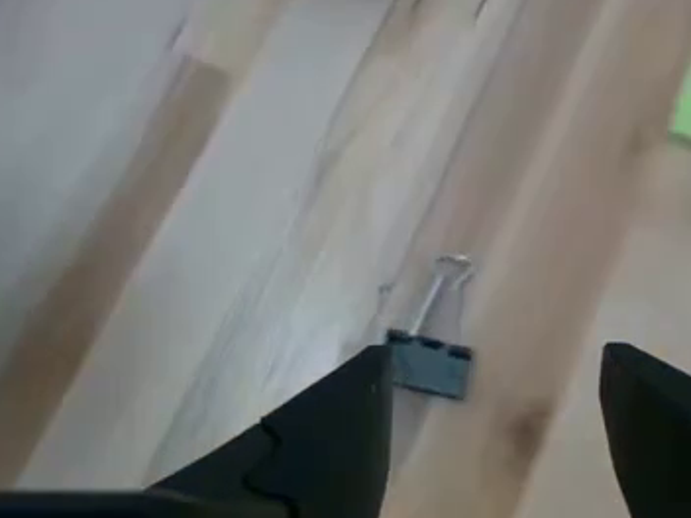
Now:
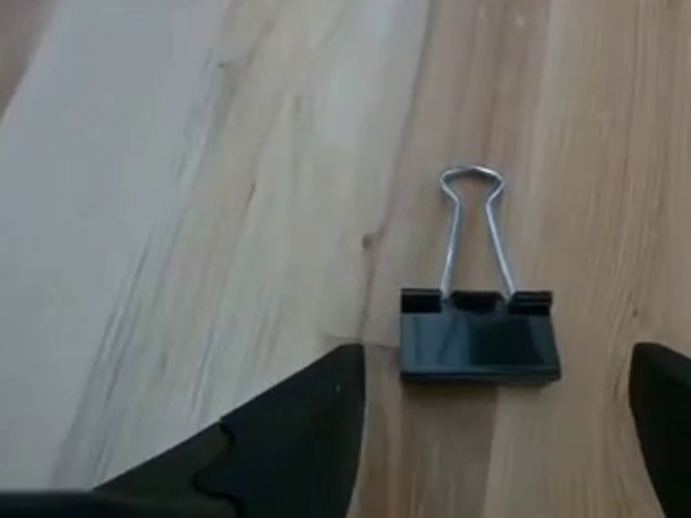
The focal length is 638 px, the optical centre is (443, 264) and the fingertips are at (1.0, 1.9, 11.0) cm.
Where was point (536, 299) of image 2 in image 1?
[465, 350]
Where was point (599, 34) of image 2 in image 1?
[571, 174]
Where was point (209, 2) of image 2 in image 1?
[322, 108]
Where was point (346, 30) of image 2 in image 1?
[401, 143]
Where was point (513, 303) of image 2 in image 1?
[451, 350]
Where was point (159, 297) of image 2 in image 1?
[257, 304]
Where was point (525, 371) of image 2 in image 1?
[447, 394]
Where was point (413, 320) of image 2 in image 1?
[388, 351]
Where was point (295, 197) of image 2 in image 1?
[346, 253]
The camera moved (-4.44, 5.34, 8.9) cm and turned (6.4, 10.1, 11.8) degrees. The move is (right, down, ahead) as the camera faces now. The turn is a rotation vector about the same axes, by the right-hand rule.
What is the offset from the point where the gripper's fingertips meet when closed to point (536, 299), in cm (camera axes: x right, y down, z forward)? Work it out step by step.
Same point in image 1: (465, 350)
Lens distortion: small
With the camera's turn undone = (465, 350) rotated by (-6.4, -10.1, -11.8) degrees = (377, 430)
Disparity in x = 377 - 536 = -159 px
Pixels from centre = 377 - 443 = -66 px
Depth = (focal length * move right - pixels from centre * move ahead) / disparity = (638 * (-4.44) - (-66) * 8.9) / (-159) = (-2832.72 - (-587.4)) / (-159) = -2245.32 / (-159) = 14.1 cm
Right of the camera = (x - centre x) * depth / focal length = (536 - 443) * 14.1 / 638 = 2.1 cm
Down from the camera = (y - centre y) * depth / focal length = (299 - 264) * 14.1 / 638 = 0.8 cm
From the fingertips = (right, down, depth) - fingertips = (2.1, 0.8, 14.1) - (1.0, 1.9, 11.0) = (1.1, -1.1, 3.1) cm
Would the fingertips close on that exact spot? no
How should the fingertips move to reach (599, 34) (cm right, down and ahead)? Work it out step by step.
Same point in image 1: (571, 174)
Lens distortion: small
With the camera's turn undone = (571, 174) rotated by (-6.4, -10.1, -11.8) degrees = (444, 234)
Disparity in y = 234 - 34 = 200 px
Pixels from centre = 234 - 264 = -30 px
Depth = (focal length * move down - pixels from centre * move ahead) / disparity = (638 * 5.34 - (-30) * 8.9) / 200 = (3406.92 - (-267)) / 200 = 3673.92 / 200 = 18.4 cm
Right of the camera = (x - centre x) * depth / focal length = (599 - 443) * 18.4 / 638 = 4.5 cm
Down from the camera = (y - centre y) * depth / focal length = (34 - 264) * 18.4 / 638 = -6.6 cm
From the fingertips = (right, down, depth) - fingertips = (4.5, -6.6, 18.4) - (1.0, 1.9, 11.0) = (3.5, -8.5, 7.4) cm
Would the fingertips close on that exact spot? no
